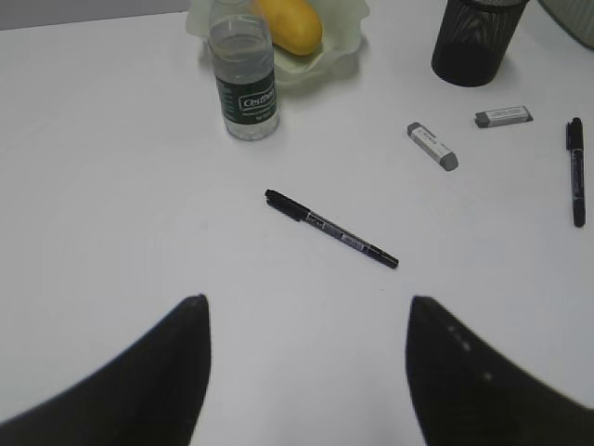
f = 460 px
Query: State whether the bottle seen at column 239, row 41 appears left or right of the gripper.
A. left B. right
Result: A.
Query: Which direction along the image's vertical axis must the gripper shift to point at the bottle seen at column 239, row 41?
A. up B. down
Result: A.
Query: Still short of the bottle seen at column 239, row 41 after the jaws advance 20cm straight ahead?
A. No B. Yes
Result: B.
